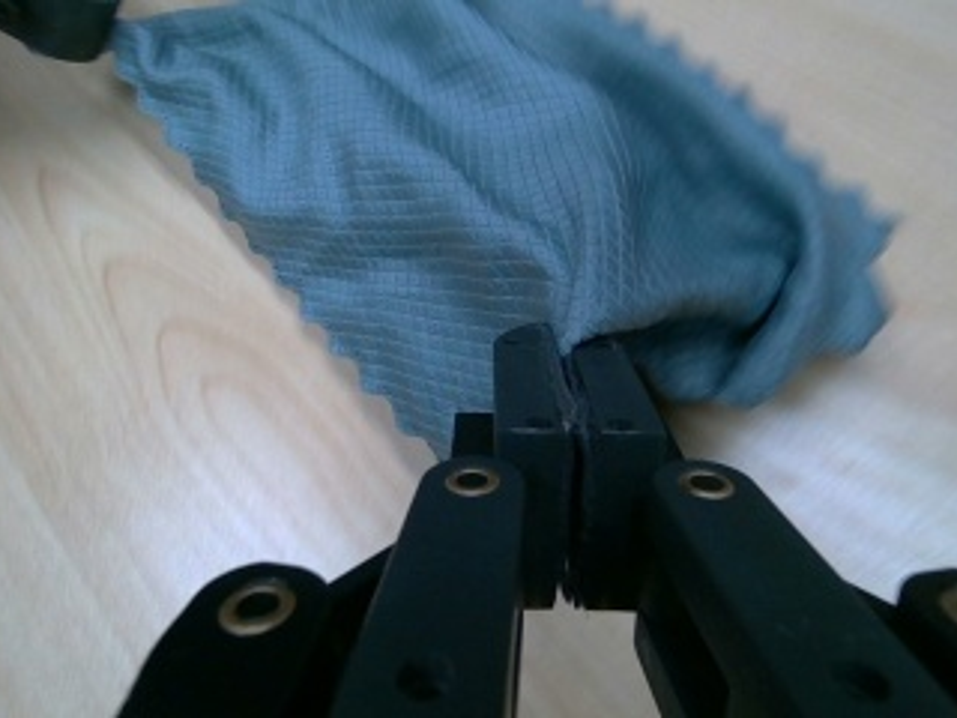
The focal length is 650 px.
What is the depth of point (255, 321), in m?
0.164
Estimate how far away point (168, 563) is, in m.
0.142
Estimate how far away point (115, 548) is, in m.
0.145
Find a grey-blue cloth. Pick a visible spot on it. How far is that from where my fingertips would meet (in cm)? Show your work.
Where the fingertips would meet: pixel (549, 408), depth ≈ 11.2 cm
Grey-blue cloth: pixel (482, 172), depth ≈ 14.5 cm
Ahead = object depth − fingertip depth = 14.5 − 11.2 = 3.3 cm
Right of the fingertips ≈ -1.2 cm
Down from the fingertips ≈ -5.1 cm
Straight-line distance = √(ahead² + right² + down²) = √(3.3² + (-1.2)² + (-5.1)²) = 6.2 cm
